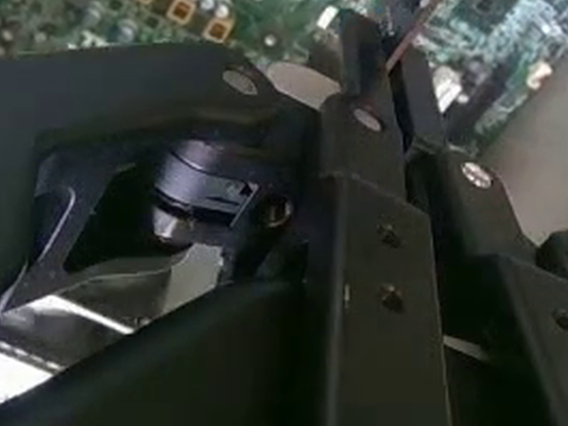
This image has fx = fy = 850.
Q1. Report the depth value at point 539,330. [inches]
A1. About 3.4 in.

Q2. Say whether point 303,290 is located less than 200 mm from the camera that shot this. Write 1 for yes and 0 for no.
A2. 1

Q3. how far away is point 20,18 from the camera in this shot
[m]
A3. Depth: 0.389 m.

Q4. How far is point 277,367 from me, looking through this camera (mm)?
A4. Point 277,367 sits about 81 mm away.

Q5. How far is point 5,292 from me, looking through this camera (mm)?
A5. Its depth is about 72 mm.

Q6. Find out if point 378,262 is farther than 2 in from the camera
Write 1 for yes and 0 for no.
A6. 1

